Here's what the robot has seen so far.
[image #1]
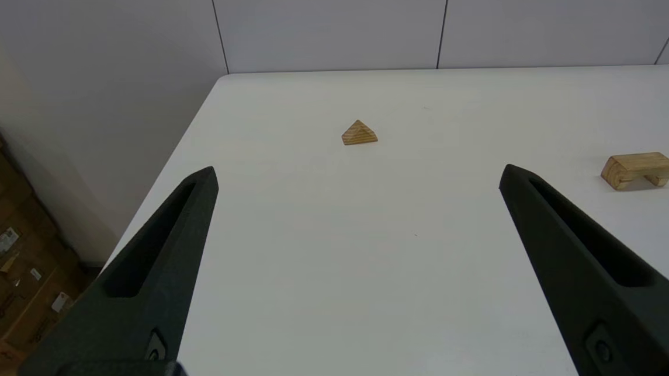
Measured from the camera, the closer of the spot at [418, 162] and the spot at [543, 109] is the spot at [418, 162].
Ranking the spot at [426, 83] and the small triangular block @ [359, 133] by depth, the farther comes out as the spot at [426, 83].
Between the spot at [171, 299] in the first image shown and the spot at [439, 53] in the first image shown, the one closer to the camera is the spot at [171, 299] in the first image shown.
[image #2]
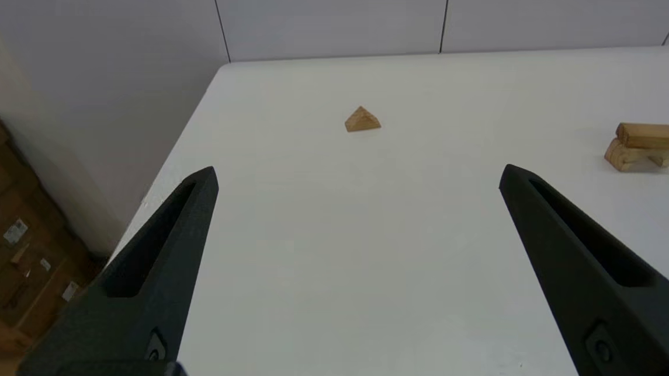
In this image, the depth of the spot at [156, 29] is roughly 70 cm.
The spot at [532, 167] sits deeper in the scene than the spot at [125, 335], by 38 cm.
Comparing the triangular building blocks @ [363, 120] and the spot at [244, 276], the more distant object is the triangular building blocks @ [363, 120].
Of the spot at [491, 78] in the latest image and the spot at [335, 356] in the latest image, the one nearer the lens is the spot at [335, 356] in the latest image.
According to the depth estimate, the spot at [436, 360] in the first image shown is 29 cm from the camera.
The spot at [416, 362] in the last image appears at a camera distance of 28 cm.
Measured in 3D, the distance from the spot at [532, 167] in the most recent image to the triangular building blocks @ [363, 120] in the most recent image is 22 cm.
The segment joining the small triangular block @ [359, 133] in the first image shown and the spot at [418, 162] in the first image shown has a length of 9 cm.
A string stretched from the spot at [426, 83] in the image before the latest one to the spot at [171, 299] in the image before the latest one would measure 66 cm.
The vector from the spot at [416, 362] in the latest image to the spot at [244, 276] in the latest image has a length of 17 cm.
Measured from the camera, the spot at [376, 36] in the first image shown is 68 cm away.
